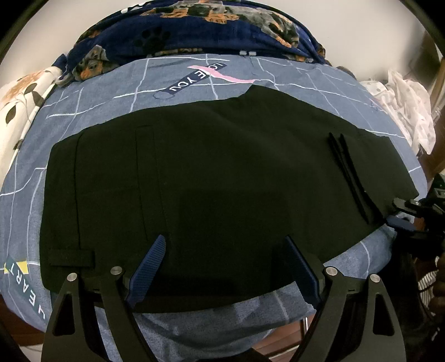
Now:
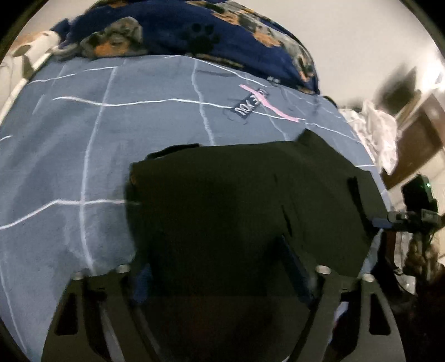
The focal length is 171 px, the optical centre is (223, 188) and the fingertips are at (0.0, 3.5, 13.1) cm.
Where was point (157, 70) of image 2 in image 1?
[112, 79]
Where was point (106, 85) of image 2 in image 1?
[77, 100]
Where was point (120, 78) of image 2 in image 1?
[86, 93]
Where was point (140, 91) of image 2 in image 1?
[97, 98]
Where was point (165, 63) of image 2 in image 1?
[119, 71]
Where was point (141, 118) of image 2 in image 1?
[89, 117]
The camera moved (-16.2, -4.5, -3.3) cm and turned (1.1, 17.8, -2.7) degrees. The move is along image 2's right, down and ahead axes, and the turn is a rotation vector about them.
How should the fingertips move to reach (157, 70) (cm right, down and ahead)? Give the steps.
In image 1: (112, 79)
Lens distortion: too large to triangulate
Estimated depth: about 18.8 cm
Right of the camera: about -9.4 cm
Down from the camera: about -16.8 cm
From the fingertips = (right, down, depth) - fingertips = (-9.4, -16.8, 18.8) - (0.0, 3.5, 13.1) = (-9.4, -20.3, 5.7) cm
Would the fingertips close on that exact spot? no
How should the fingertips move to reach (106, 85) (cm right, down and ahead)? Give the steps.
In image 1: (77, 100)
Lens distortion: too large to triangulate
Estimated depth: about 14.3 cm
Right of the camera: about -14.1 cm
Down from the camera: about -12.5 cm
From the fingertips = (right, down, depth) - fingertips = (-14.1, -12.5, 14.3) - (0.0, 3.5, 13.1) = (-14.1, -16.0, 1.2) cm
Would the fingertips close on that exact spot? no
